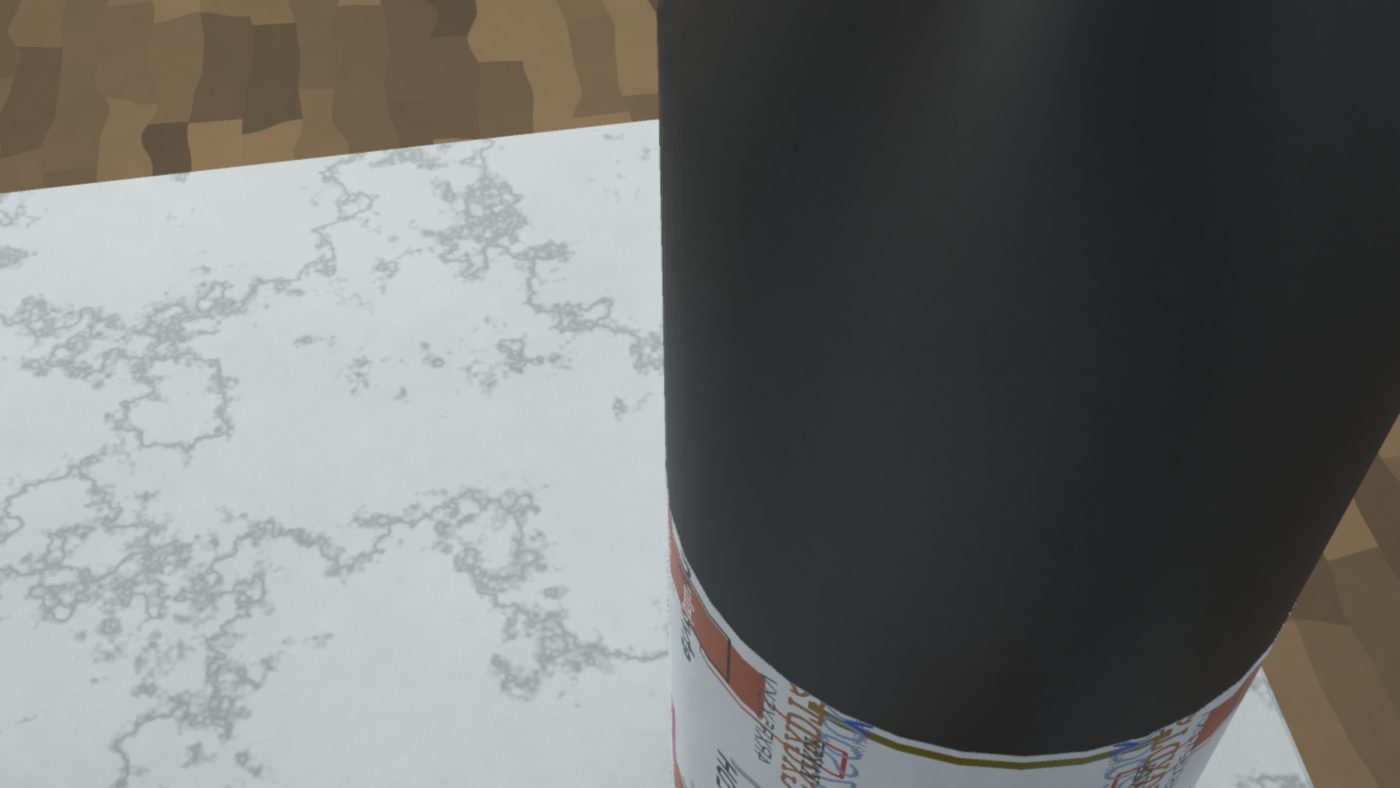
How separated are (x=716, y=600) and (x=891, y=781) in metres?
0.032

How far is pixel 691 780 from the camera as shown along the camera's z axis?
0.266 metres

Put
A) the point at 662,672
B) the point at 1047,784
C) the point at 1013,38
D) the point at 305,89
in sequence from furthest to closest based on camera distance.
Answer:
the point at 305,89, the point at 662,672, the point at 1047,784, the point at 1013,38

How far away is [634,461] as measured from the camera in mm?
419

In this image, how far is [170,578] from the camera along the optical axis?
39.6 centimetres

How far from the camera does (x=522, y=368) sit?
43.8 centimetres

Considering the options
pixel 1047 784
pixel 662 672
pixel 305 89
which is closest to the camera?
pixel 1047 784

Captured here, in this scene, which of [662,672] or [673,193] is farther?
[662,672]

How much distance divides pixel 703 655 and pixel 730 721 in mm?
11

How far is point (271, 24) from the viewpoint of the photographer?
1.530m

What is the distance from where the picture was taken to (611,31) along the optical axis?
1526 millimetres

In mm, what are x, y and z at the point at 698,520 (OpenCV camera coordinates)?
(0, 16, 204)

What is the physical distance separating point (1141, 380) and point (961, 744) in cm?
7.1

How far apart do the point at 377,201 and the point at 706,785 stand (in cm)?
26.6

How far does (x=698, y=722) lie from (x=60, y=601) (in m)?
0.212

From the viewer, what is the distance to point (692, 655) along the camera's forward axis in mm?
233

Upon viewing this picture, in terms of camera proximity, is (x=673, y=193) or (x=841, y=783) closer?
(x=673, y=193)

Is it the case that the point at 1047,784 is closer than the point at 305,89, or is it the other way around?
the point at 1047,784

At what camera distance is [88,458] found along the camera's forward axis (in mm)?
419

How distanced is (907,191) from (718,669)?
0.101 m

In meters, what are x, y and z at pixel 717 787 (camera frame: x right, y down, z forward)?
(0.003, 0.060, 0.251)

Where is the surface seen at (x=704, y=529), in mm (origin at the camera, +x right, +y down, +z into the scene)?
(1, 17, 203)

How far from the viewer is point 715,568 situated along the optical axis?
0.206 metres
